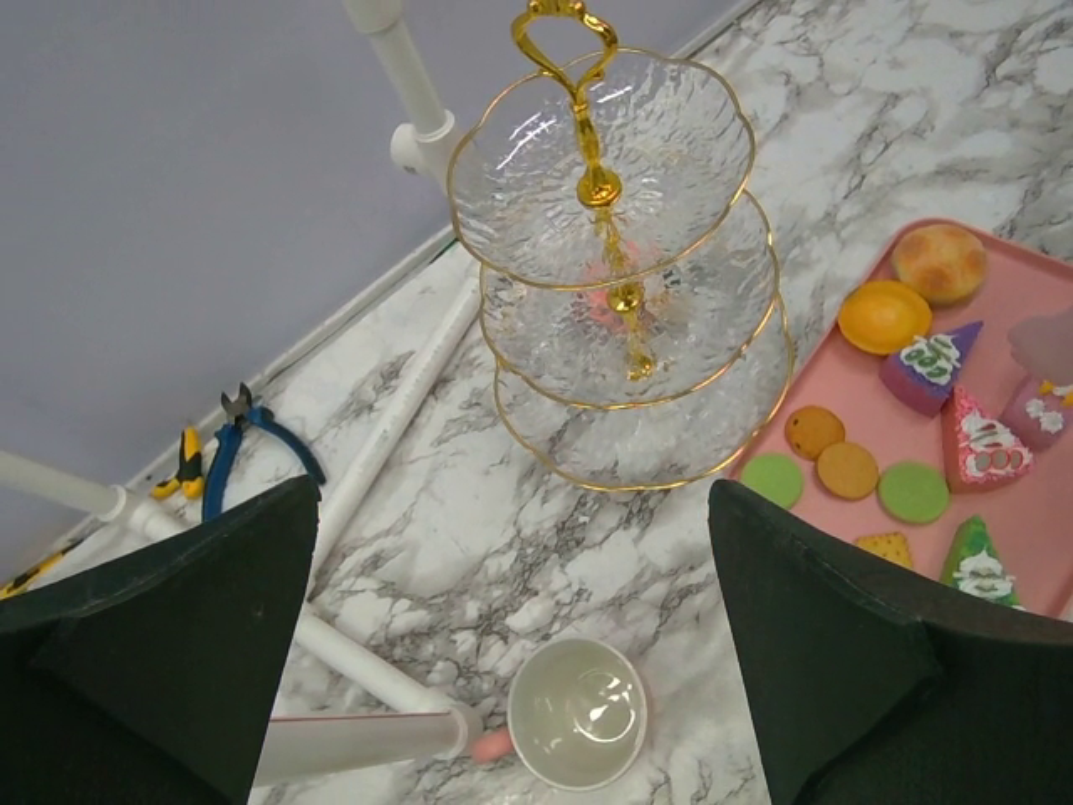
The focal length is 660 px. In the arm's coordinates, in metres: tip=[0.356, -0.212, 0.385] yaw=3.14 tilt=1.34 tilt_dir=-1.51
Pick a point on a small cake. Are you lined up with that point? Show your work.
Small cake: at (984, 457)
Going straight down, the gripper lands at: (656, 655)
Offset right in the image ≈ 0.229 m
Offset up in the image ≈ 0.111 m
Image right, in the arm's axes = (cos(yaw), sin(yaw)) = (cos(3.14), sin(3.14)) = (-1.000, 0.002)
Image up, in the arm's axes = (-sin(yaw), cos(yaw)) = (-0.002, -1.000)
Move = offset right × image right + offset up × image up = 0.229 × (-1.000, 0.002) + 0.111 × (-0.002, -1.000) = (-0.229, -0.111) m
New position = tip + move = (0.356, -0.212) + (-0.229, -0.111) = (0.127, -0.323) m
Length of the move = √((-0.229)² + (-0.111)²) = 0.254 m
Lined up (within 0.02 m)? 0.254 ≥ 0.02, so no
